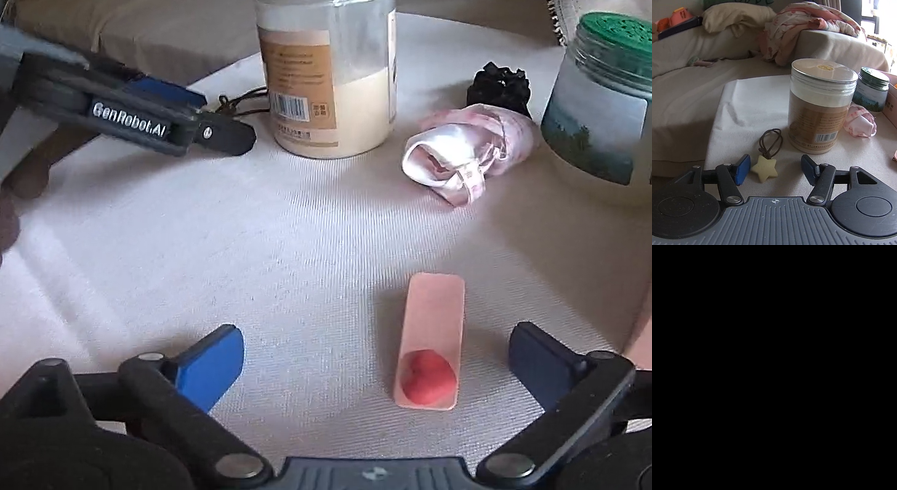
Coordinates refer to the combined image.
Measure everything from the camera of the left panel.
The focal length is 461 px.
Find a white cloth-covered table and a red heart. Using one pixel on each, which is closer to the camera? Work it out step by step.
White cloth-covered table: at (258, 249), depth ≈ 19.8 cm
Red heart: at (430, 381), depth ≈ 13.9 cm
Comparison: 13.9 < 19.8
Closer: red heart
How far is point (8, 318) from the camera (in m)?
0.166
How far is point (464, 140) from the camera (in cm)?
21.0
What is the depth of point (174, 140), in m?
0.195
